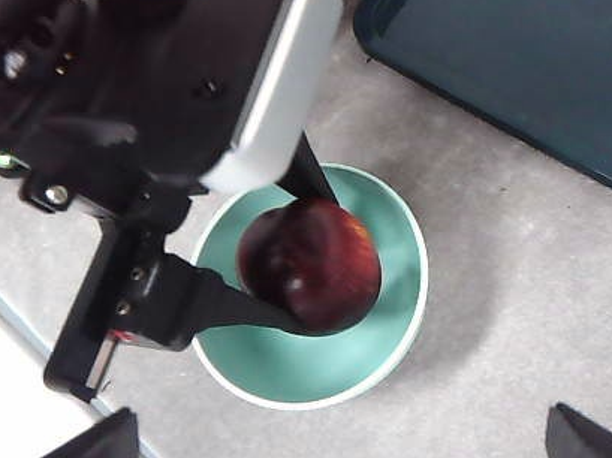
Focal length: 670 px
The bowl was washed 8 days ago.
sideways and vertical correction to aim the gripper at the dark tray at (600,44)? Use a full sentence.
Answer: Getting the TCP in line with the dark tray at (600,44) takes 137 mm right and 52 mm up.
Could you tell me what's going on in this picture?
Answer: A black robot gripper is holding a dark red fruit at a light teal bowl on a grey surface, with a dark tray nearby.
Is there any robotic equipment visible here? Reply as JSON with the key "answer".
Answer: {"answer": "yes"}
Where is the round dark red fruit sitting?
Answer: In the teal bowl
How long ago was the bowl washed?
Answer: 8 days ago
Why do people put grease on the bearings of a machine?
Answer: Grease reduces friction and wear between the moving parts.
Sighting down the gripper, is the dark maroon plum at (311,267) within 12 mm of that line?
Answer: No
